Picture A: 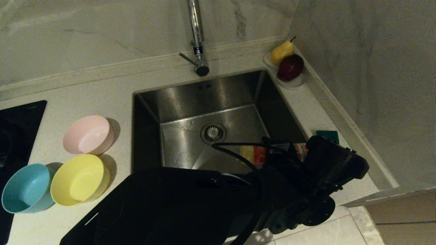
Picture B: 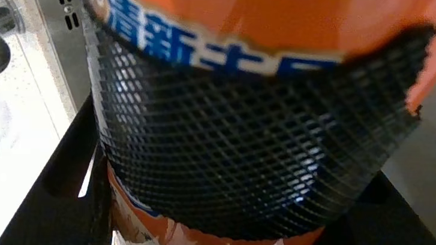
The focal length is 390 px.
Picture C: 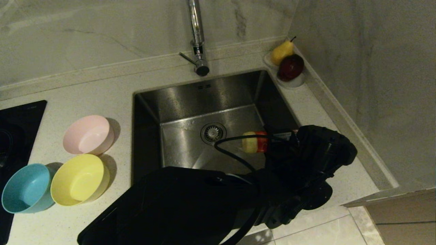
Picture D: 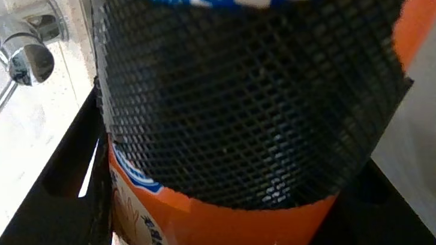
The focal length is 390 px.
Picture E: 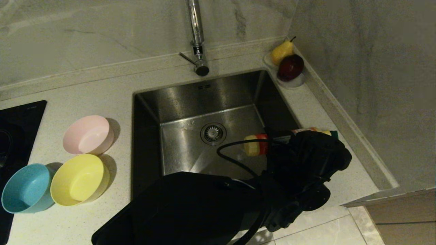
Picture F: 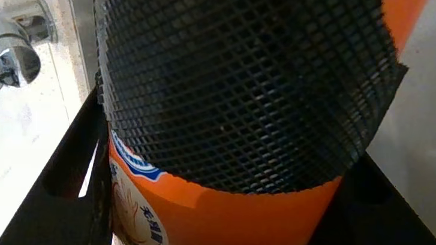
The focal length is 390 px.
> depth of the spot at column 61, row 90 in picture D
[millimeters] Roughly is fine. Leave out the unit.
519
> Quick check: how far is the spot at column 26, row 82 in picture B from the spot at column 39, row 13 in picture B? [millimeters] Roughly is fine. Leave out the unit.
153
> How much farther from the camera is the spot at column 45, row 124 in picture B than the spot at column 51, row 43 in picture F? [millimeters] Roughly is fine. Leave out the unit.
166
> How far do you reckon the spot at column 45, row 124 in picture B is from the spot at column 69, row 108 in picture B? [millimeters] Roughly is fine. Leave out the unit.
125
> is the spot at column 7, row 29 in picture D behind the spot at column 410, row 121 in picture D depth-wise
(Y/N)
N
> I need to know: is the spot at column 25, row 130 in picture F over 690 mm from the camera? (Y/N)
N
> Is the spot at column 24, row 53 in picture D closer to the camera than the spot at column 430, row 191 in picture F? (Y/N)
Y
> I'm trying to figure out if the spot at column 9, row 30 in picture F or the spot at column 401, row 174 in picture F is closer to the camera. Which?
spot at column 9, row 30 in picture F
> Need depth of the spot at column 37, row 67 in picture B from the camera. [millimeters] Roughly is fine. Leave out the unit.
454
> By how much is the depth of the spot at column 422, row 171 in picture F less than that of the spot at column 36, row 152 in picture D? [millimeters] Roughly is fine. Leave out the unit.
126
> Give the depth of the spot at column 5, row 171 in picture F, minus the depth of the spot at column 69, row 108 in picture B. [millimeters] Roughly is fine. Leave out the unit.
81
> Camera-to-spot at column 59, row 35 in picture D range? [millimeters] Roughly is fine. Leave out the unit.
395
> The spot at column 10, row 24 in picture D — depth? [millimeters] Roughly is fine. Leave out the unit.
356
